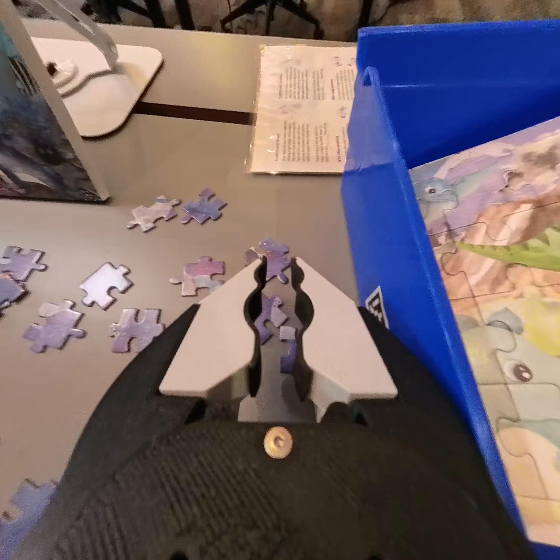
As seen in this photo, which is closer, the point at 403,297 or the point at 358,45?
the point at 403,297

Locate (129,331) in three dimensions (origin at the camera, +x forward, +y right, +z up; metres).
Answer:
(0.167, -0.107, -0.037)

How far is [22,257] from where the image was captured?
0.626 feet

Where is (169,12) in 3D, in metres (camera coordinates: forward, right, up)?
(1.753, -0.824, 1.999)

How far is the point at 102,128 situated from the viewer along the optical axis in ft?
0.802

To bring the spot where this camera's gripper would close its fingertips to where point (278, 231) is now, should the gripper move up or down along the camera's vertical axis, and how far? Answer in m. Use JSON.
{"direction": "up", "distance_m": 0.027}

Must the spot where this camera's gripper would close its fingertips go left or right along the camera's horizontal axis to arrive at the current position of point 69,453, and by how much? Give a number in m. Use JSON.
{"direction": "left", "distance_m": 0.125}

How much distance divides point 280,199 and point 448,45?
13.6 cm

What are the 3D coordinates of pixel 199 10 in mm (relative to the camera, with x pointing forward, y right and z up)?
(1786, -609, 2048)

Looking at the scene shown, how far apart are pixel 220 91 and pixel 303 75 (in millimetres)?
101

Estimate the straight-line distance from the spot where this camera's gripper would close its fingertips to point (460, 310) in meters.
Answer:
0.113

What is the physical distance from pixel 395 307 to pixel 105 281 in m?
0.202

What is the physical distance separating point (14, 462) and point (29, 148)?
8.46 inches

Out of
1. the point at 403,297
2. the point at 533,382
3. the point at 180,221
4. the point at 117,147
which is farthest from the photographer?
the point at 117,147

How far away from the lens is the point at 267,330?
16.5 centimetres

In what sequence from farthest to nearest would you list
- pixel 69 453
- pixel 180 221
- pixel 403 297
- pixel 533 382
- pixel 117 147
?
1. pixel 117 147
2. pixel 180 221
3. pixel 69 453
4. pixel 533 382
5. pixel 403 297

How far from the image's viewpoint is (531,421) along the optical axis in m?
0.112

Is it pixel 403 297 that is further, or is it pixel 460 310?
pixel 460 310

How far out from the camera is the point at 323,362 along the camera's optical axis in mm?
72

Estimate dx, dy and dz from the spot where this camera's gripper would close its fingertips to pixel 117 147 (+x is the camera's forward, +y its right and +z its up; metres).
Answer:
(0.087, -0.166, 0.121)

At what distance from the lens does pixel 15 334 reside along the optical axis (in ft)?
0.548

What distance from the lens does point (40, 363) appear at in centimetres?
15.9

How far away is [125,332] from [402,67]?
24.2 centimetres

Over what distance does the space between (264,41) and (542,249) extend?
1.273ft

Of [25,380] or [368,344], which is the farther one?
[25,380]

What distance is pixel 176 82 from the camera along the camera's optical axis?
0.922 ft

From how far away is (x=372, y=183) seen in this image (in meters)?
0.122
